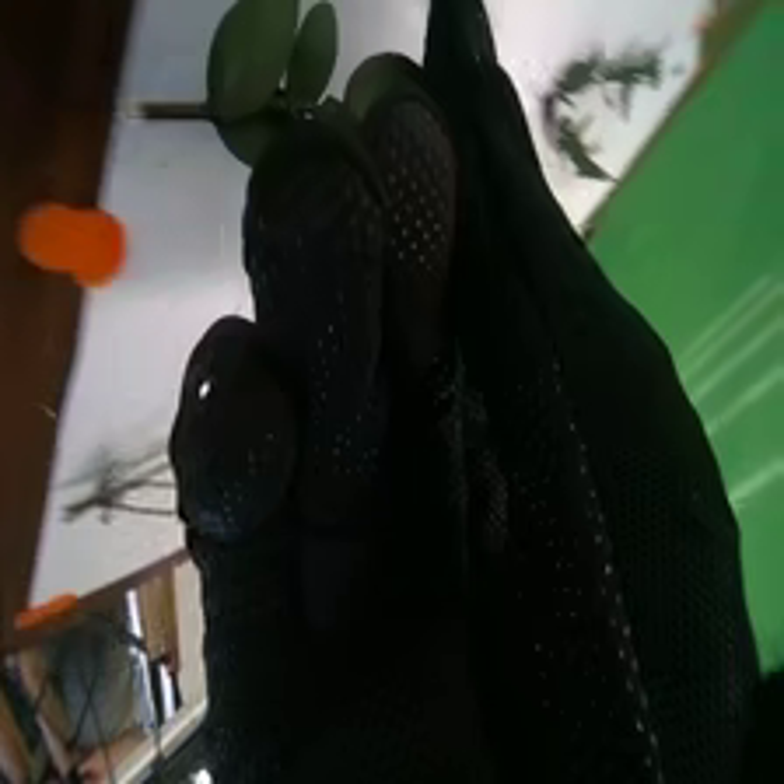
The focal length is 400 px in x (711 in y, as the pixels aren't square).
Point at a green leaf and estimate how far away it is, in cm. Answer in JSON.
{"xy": [250, 47], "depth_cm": 9.4}
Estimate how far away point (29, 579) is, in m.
0.161
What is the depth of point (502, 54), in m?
0.160
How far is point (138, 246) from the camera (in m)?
0.107
